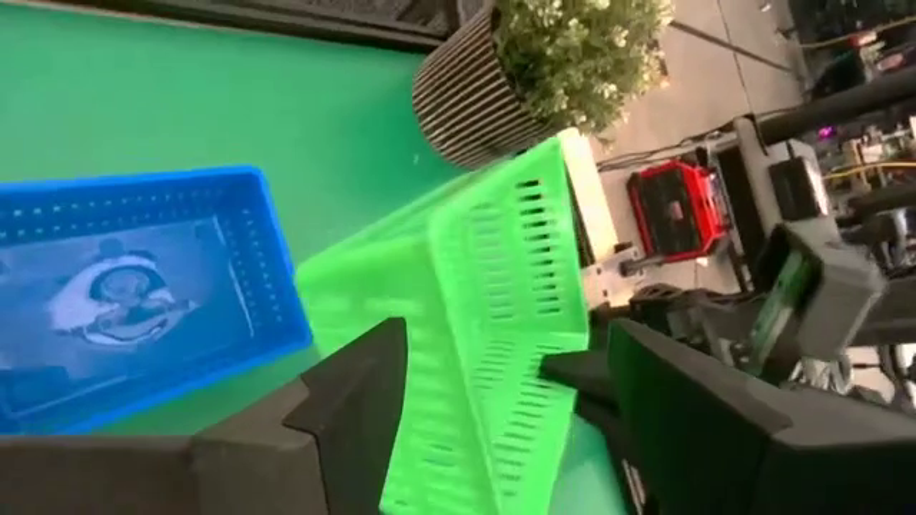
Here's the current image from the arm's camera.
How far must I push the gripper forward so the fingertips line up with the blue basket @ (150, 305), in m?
Still 0.149 m.
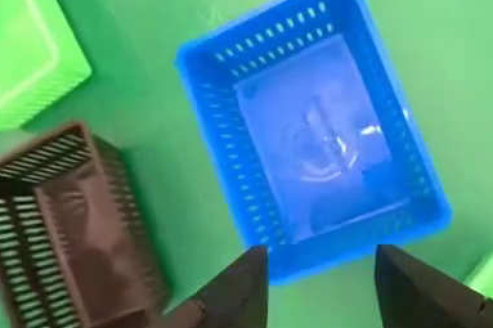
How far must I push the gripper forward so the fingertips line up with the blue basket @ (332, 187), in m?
Still 0.175 m.
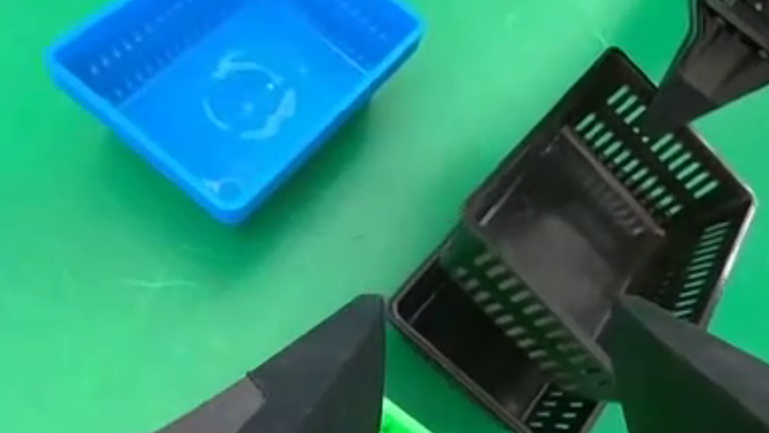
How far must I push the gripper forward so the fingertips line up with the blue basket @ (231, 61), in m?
Still 0.285 m.
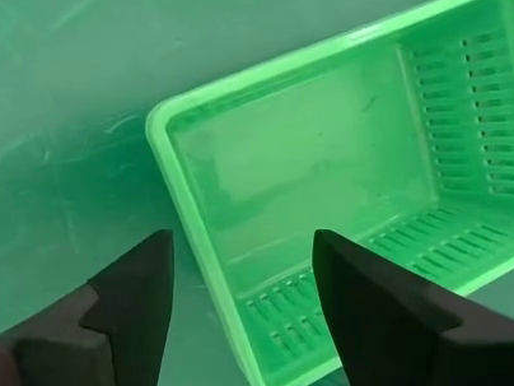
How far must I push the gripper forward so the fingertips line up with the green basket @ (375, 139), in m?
Still 0.112 m.
